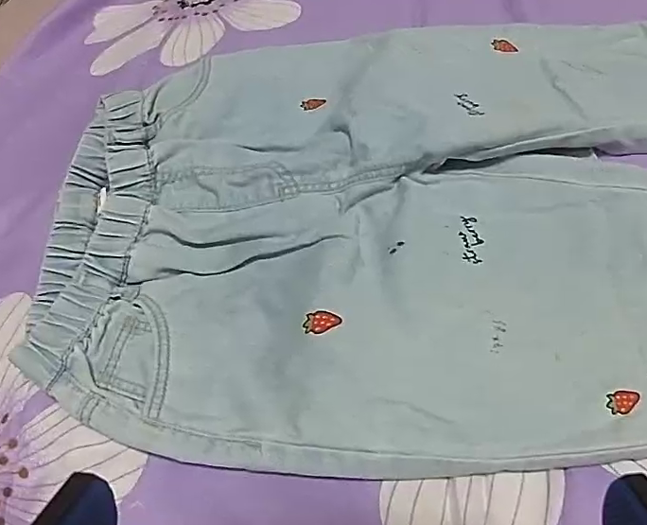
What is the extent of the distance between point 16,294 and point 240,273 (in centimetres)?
15.1

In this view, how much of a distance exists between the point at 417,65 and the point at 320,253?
17.3cm

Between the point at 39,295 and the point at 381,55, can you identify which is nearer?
the point at 39,295

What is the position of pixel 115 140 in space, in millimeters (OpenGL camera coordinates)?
(-144, 86, -379)

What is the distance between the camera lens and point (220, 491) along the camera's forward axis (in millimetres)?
247

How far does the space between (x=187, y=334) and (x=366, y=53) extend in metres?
0.26

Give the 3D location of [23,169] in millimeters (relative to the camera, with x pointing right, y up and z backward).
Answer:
(-238, 77, -413)

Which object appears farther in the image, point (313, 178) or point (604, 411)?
point (313, 178)

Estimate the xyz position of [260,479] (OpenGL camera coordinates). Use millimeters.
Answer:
(-30, -97, -249)

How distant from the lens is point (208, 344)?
29.8 centimetres

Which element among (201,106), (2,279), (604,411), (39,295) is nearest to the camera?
(604,411)

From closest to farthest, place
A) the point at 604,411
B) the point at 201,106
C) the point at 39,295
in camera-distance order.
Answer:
the point at 604,411 → the point at 39,295 → the point at 201,106

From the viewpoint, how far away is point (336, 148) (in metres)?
0.36

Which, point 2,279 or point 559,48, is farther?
point 559,48

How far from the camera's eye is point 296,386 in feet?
0.91

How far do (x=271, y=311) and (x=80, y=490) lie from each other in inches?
8.35

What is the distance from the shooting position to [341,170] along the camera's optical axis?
358 mm

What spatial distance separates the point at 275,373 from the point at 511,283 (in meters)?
0.13

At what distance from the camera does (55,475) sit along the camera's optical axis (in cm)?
25.8

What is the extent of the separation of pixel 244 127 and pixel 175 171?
0.06 metres

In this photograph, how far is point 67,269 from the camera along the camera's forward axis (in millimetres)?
323

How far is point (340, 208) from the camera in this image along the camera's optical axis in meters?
0.35

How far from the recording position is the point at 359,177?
0.35m
